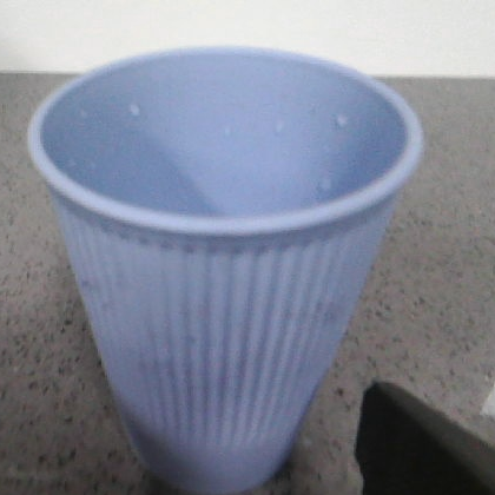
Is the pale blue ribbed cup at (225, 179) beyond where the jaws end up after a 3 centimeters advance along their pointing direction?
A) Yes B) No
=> A) Yes
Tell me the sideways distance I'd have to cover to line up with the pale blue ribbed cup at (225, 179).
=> Right by 1.8 centimeters
